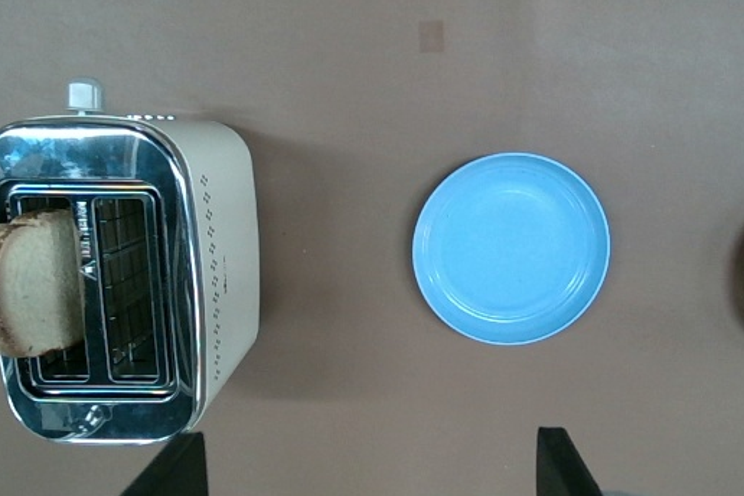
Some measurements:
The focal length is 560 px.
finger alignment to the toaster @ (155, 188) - 17 cm to the left, 7 cm up.
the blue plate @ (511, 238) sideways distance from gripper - 11 cm to the right.
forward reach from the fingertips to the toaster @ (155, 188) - 23 cm.
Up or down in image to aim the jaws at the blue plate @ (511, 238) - Up.
